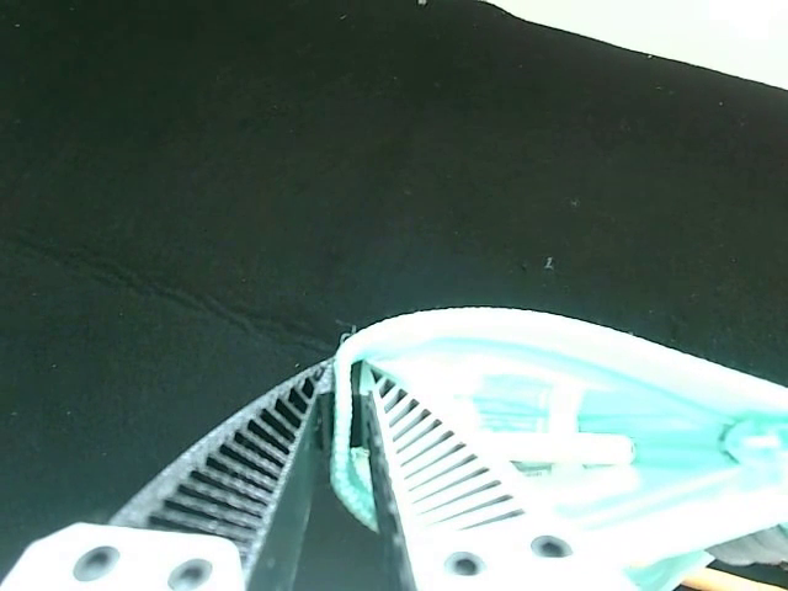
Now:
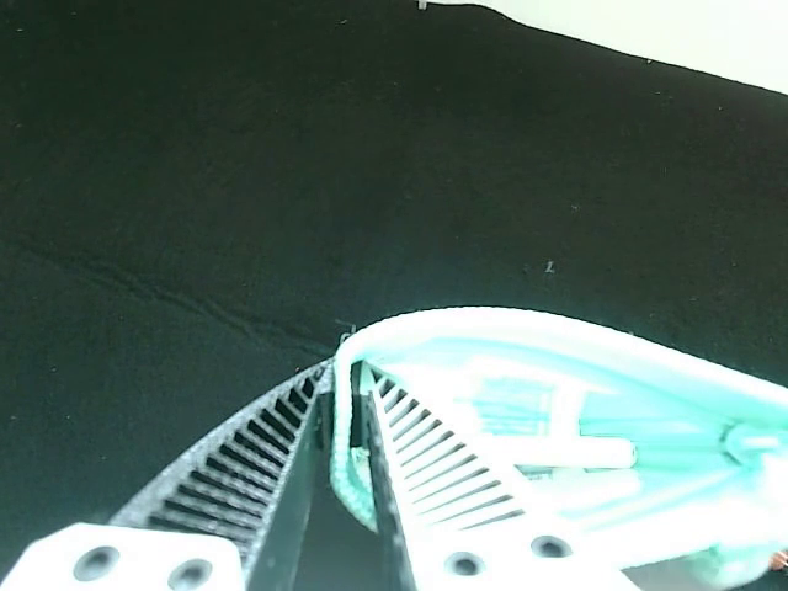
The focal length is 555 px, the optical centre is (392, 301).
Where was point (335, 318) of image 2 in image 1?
[335, 316]
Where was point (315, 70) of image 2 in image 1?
[314, 65]
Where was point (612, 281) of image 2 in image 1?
[611, 277]
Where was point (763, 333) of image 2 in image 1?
[763, 329]
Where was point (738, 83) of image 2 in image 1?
[739, 78]
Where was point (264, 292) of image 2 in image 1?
[263, 288]
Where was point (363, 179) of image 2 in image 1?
[363, 174]
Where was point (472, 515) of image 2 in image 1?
on the gripper
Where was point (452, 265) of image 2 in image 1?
[451, 261]
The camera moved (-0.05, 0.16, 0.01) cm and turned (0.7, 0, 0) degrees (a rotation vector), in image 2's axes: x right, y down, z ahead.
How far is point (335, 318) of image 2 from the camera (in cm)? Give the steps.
Same point in image 1: (335, 316)
Lens distortion: small
Without the rotation = (335, 316) rotated by (-0.7, 0, 0) degrees = (335, 323)
Shift in y = 323 - 318 = 5 px, too small to triangulate
Depth by eye ≈ 30.0 cm
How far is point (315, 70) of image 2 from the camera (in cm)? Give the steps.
Same point in image 1: (314, 65)
Lens distortion: small
Without the rotation = (314, 65) rotated by (-0.7, 0, 0) degrees = (314, 73)
Shift in y = 73 - 70 = 3 px, too small to triangulate
Depth by eye ≈ 34.7 cm
